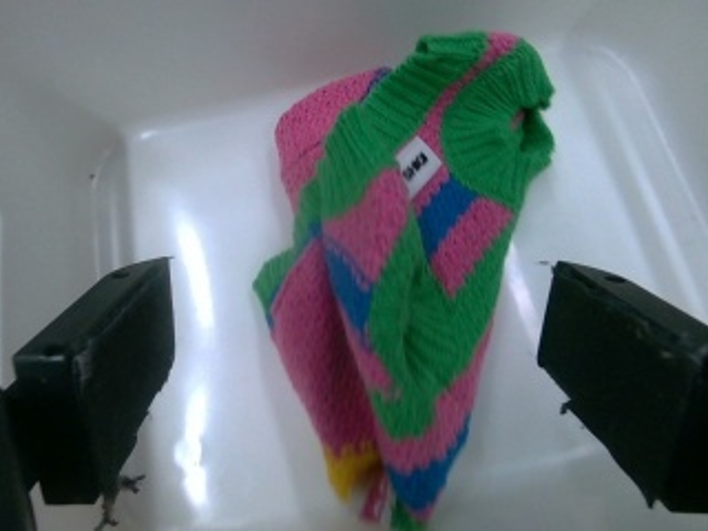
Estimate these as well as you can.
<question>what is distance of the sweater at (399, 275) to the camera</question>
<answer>14cm</answer>
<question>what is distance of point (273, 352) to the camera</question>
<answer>19cm</answer>
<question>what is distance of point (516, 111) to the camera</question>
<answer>20cm</answer>
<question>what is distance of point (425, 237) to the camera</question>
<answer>17cm</answer>
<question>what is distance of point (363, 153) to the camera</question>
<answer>15cm</answer>
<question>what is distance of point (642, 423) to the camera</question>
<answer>7cm</answer>
